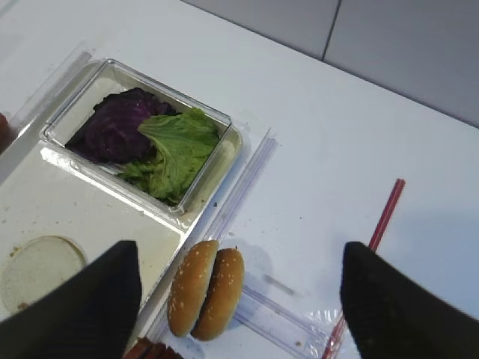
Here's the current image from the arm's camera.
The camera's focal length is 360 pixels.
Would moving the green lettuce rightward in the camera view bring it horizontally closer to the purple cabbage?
no

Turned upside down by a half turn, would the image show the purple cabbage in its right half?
yes

